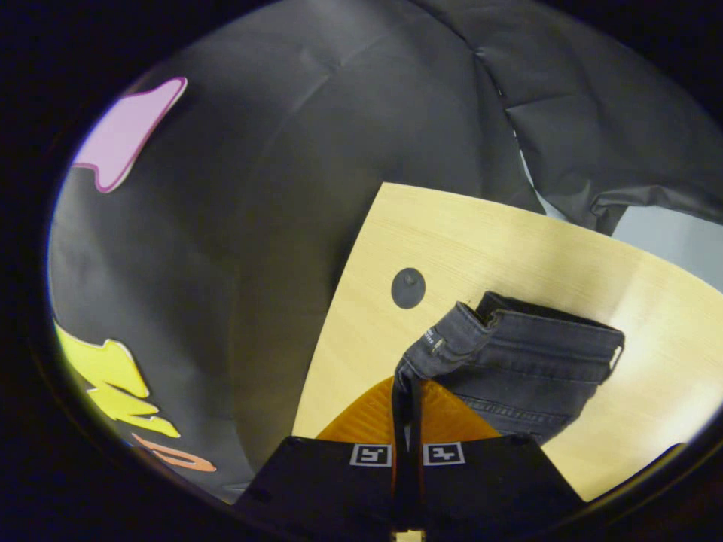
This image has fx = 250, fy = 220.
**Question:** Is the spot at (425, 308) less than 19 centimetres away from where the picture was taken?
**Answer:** Nope

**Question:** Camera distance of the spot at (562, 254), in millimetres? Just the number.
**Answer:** 183

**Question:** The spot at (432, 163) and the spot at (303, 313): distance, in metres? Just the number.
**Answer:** 0.390

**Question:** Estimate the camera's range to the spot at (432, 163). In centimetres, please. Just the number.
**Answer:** 39.2

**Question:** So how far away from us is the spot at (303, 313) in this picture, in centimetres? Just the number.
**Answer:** 43.1

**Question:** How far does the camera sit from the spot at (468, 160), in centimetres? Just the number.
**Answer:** 39.3

